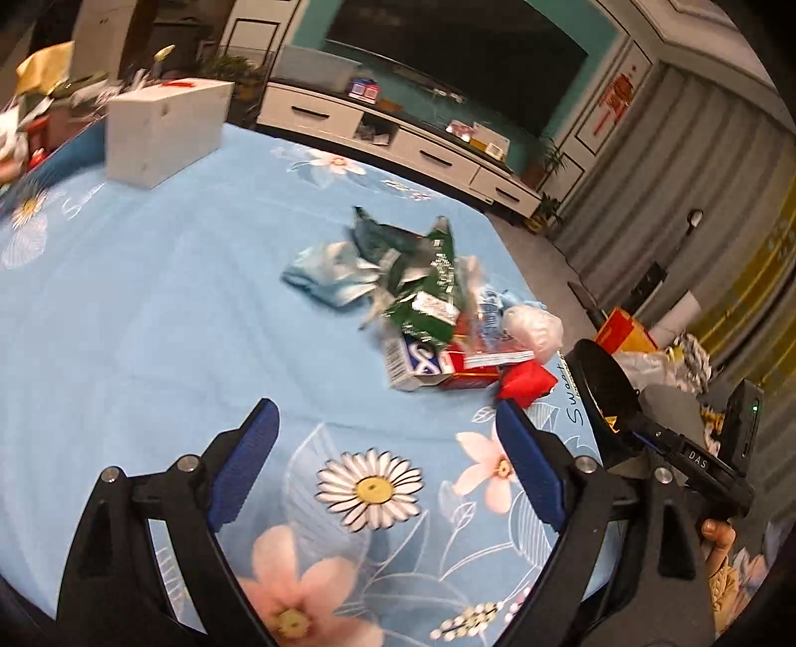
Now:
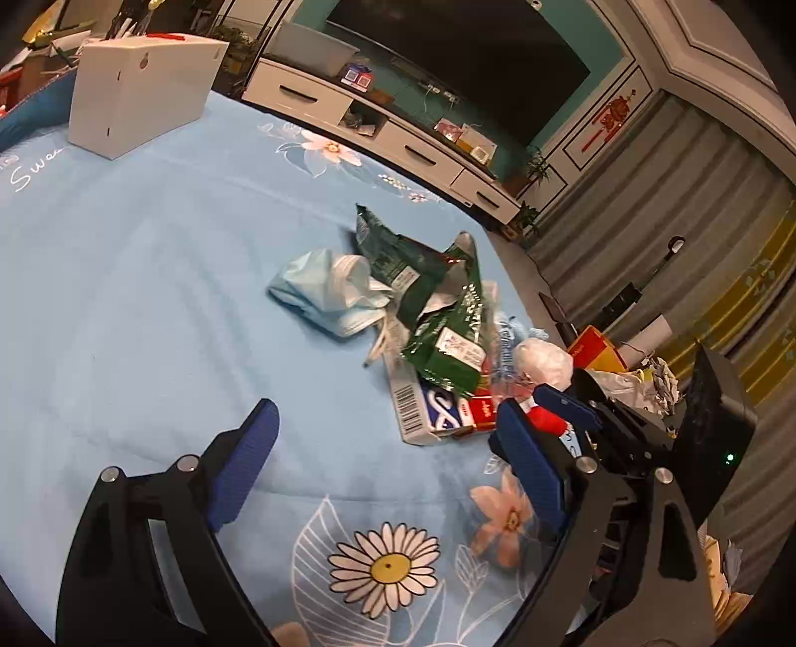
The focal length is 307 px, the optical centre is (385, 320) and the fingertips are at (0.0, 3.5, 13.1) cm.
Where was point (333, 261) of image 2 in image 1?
[327, 248]
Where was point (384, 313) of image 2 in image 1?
[375, 287]
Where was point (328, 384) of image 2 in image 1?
[329, 342]
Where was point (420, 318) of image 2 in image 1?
[401, 287]
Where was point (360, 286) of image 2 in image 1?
[349, 265]
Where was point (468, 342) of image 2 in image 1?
[442, 302]
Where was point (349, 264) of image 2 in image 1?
[337, 248]
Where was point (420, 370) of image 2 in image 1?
[401, 326]
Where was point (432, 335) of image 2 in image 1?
[410, 298]
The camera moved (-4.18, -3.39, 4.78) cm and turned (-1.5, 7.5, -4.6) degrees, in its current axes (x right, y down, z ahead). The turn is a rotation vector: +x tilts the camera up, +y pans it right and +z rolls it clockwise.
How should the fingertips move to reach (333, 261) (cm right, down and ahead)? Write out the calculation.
Match in image 1: (327, 248)
Lens distortion: small
Corrected for the turn = (327, 248) rotated by (1.5, -7.5, 4.6) degrees = (290, 231)
Shift in x = 290 - 333 = -43 px
Pixels from centre = 290 - 385 = -95 px
Depth = (focal length * move right - pixels from centre * move ahead) / shift = (307 * (-4.18) - (-95) * 4.78) / (-43) = (-1283.26 - (-454.1)) / (-43) = -829.16 / (-43) = 19.3 cm
Right of the camera = (x - centre x) * depth / focal length = (333 - 385) * 19.3 / 307 = -3.3 cm
Down from the camera = (y - centre y) * depth / focal length = (261 - 320) * 19.3 / 307 = -3.7 cm
From the fingertips = (right, down, depth) - fingertips = (-3.3, -3.7, 19.3) - (0.0, 3.5, 13.1) = (-3.3, -7.2, 6.2) cm
Would closing now pinch that exact spot? no
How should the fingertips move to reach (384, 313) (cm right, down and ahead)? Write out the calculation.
Match in image 1: (375, 287)
Lens distortion: small
Corrected for the turn = (375, 287) rotated by (1.5, -7.5, 4.6) degrees = (337, 276)
Shift in x = 337 - 384 = -47 px
Pixels from centre = 337 - 385 = -48 px
Depth = (focal length * move right - pixels from centre * move ahead) / shift = (307 * (-4.18) - (-48) * 4.78) / (-47) = (-1283.26 - (-229.44)) / (-47) = -1053.82 / (-47) = 22.4 cm
Right of the camera = (x - centre x) * depth / focal length = (384 - 385) * 22.4 / 307 = -0.1 cm
Down from the camera = (y - centre y) * depth / focal length = (313 - 320) * 22.4 / 307 = -0.5 cm
From the fingertips = (right, down, depth) - fingertips = (-0.1, -0.5, 22.4) - (0.0, 3.5, 13.1) = (-0.1, -4.0, 9.3) cm
Would closing now pinch that exact spot? no
